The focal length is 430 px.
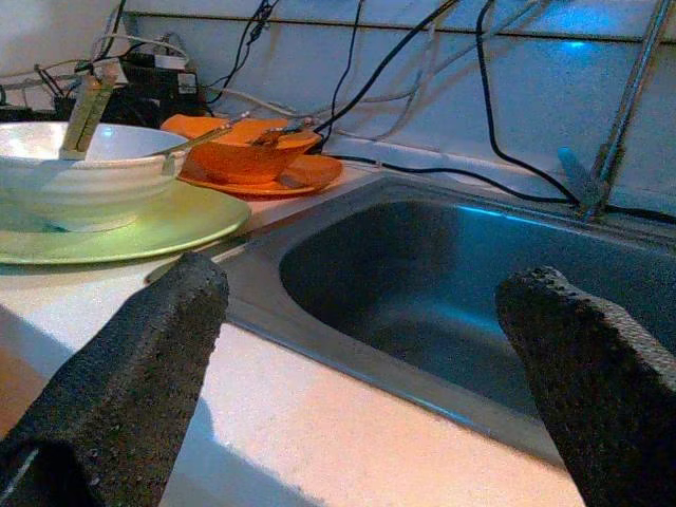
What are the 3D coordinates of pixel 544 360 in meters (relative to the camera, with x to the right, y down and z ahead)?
(0.042, 0.022, 0.085)

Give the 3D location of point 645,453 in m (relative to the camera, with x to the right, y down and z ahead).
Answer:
(0.044, 0.029, 0.061)

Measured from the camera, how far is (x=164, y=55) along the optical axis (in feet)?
2.632

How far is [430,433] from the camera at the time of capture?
0.178 metres

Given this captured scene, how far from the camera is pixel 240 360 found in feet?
0.697

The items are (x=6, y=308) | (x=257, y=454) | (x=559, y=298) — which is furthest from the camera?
(x=6, y=308)

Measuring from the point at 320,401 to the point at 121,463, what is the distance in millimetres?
140

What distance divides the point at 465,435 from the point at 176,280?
14.6 centimetres

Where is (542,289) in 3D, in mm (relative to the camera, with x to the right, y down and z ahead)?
(42, 8, 87)

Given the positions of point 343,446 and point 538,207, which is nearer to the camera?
point 343,446

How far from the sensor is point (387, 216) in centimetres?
52.0

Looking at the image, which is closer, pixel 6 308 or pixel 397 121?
pixel 6 308

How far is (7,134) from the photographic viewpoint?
349 millimetres

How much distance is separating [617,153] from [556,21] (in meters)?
0.172

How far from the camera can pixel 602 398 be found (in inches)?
2.72

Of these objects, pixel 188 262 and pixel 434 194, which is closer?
pixel 188 262

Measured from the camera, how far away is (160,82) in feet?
2.373

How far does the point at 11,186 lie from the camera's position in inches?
10.77

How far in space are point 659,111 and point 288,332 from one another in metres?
0.510

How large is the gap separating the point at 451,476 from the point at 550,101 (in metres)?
0.511

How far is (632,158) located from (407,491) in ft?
1.755

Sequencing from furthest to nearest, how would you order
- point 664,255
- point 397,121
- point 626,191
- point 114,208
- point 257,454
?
point 397,121, point 626,191, point 664,255, point 114,208, point 257,454

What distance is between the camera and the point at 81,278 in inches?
10.69
